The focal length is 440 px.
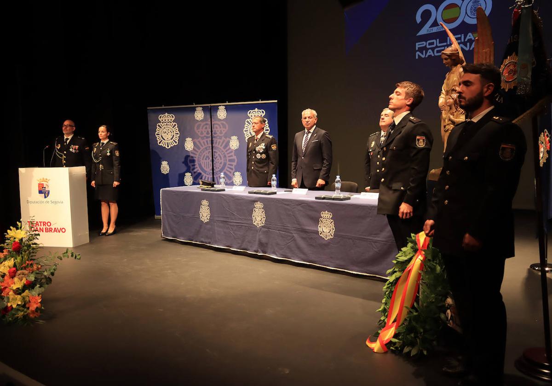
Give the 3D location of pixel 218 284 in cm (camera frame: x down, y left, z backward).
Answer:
(78, 49, -371)

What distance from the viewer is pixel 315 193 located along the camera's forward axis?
437 centimetres

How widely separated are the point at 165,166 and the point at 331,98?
3.15 meters

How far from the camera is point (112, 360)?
7.82ft

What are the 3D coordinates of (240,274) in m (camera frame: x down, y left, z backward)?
(0.74, 0.32, -3.98)

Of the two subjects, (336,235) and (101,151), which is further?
(101,151)

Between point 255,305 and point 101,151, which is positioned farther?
point 101,151

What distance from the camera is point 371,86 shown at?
734 cm

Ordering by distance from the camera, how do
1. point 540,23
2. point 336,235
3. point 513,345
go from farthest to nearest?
point 336,235, point 513,345, point 540,23

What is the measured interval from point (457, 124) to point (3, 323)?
10.1 ft

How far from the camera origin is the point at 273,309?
3.11m

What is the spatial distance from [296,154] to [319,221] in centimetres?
146

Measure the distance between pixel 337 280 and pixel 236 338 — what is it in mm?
1357

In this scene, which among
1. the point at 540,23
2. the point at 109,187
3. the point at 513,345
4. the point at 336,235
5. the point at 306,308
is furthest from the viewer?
the point at 109,187

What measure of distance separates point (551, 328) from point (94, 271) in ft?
12.3

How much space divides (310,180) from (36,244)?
290 centimetres

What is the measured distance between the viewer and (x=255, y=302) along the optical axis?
3.27m

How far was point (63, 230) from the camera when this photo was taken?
5.28 m

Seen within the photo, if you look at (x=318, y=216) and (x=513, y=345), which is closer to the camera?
(x=513, y=345)

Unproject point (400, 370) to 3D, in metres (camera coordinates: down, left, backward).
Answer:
(0.91, -0.64, -2.22)

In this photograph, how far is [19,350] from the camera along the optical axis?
8.27ft

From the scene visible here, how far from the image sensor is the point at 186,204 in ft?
16.8

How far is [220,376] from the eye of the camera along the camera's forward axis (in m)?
2.19
